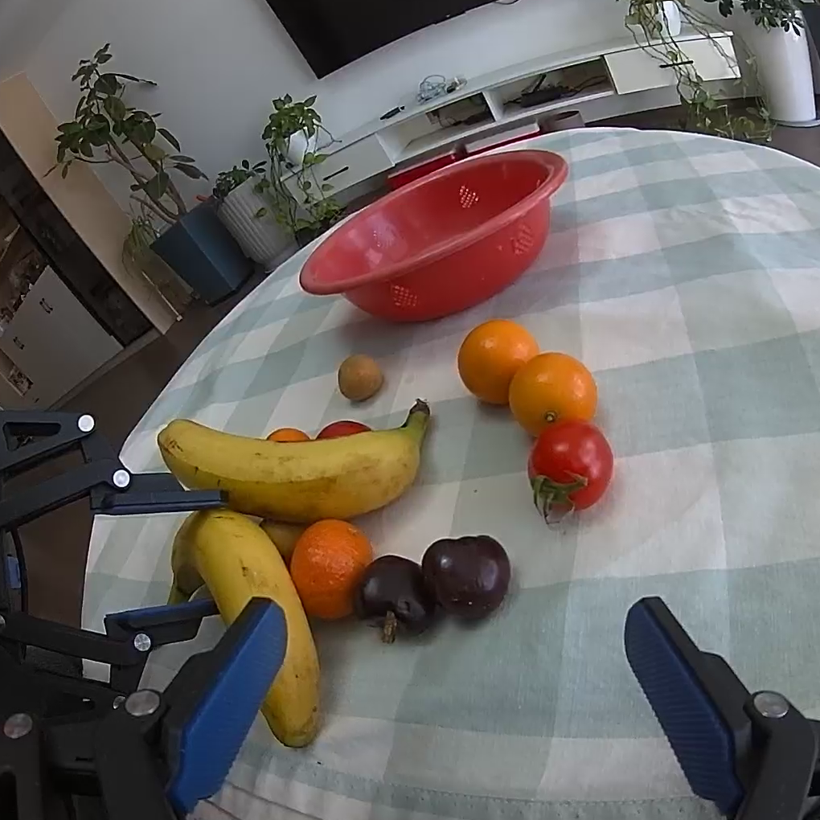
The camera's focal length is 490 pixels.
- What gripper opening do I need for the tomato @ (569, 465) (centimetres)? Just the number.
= 3.0
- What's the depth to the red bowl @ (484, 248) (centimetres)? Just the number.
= 23.8
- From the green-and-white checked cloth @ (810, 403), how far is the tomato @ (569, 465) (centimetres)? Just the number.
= 10.2
